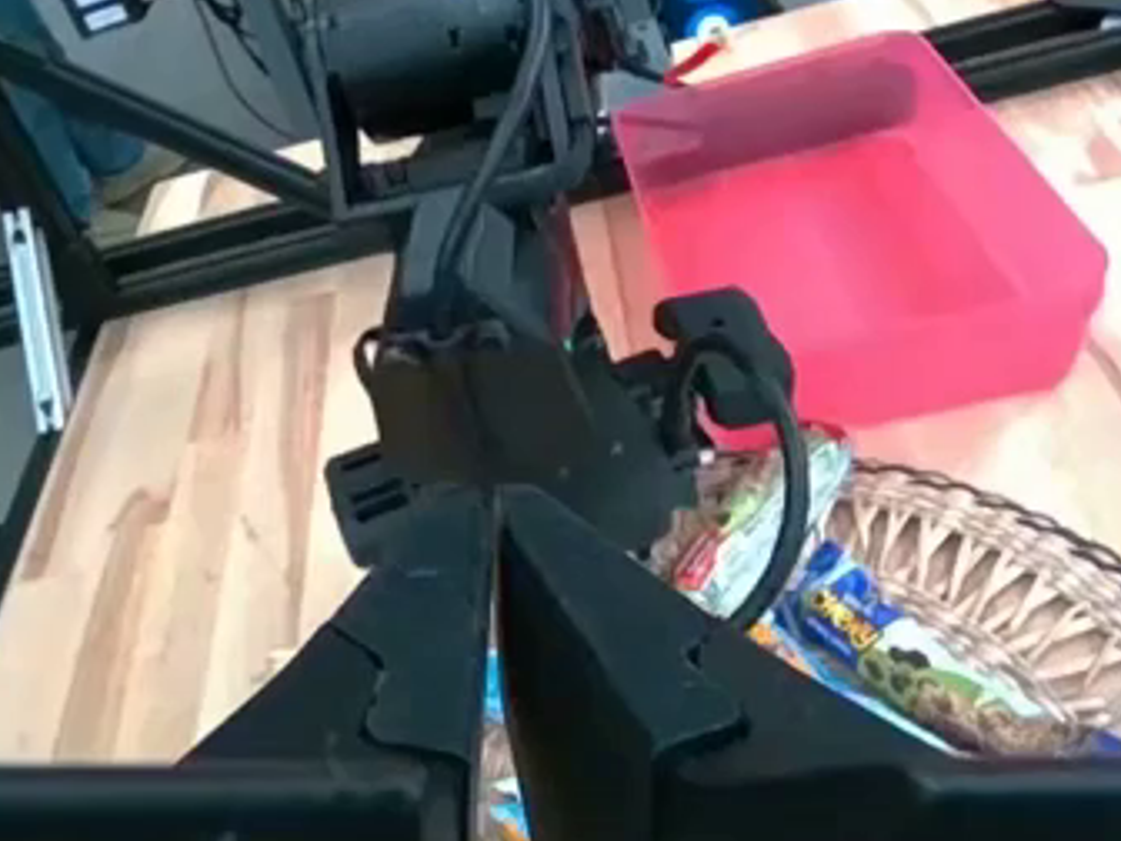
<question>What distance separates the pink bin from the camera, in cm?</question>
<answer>65.1 cm</answer>
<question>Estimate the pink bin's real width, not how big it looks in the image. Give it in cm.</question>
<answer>20.3 cm</answer>
